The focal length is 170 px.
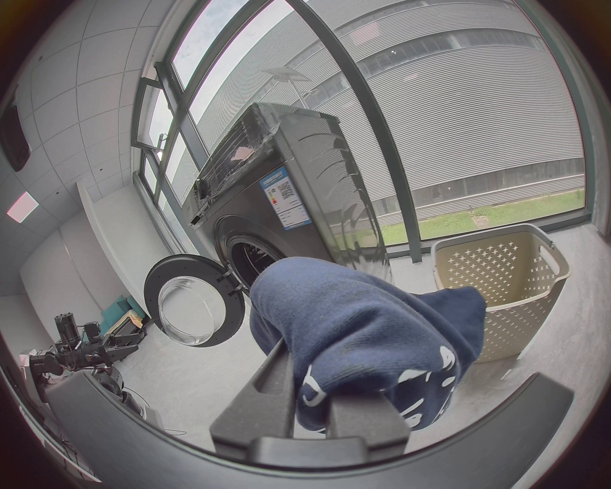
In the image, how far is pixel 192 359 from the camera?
942 mm

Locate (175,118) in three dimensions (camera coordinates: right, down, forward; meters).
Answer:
(-1.368, -1.307, 1.166)

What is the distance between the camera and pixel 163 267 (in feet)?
1.711

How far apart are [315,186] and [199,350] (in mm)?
1496

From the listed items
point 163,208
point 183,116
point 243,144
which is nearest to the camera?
point 243,144

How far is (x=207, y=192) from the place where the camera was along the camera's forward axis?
15.76 inches

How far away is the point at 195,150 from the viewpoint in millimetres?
1306

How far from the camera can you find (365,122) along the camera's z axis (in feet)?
2.286

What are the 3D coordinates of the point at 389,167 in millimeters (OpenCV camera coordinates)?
(398, -366, 700)

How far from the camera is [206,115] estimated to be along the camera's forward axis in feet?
3.824

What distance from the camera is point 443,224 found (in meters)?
0.806

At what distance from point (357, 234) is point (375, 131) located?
0.572m

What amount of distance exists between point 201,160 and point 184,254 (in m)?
1.286

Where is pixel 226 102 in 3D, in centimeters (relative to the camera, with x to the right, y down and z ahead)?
(-65.5, -116.3, 101.6)

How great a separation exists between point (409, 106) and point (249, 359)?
1602 millimetres

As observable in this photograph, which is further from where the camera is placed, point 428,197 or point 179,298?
point 428,197

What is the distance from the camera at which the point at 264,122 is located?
22.9 cm

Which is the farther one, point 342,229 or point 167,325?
point 167,325

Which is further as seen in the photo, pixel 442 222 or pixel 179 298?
pixel 442 222

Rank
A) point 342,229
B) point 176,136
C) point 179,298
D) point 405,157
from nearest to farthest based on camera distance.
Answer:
point 342,229 → point 179,298 → point 405,157 → point 176,136

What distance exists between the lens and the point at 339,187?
15.09 inches

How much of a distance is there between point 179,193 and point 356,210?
2810mm

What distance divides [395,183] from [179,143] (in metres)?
2.330
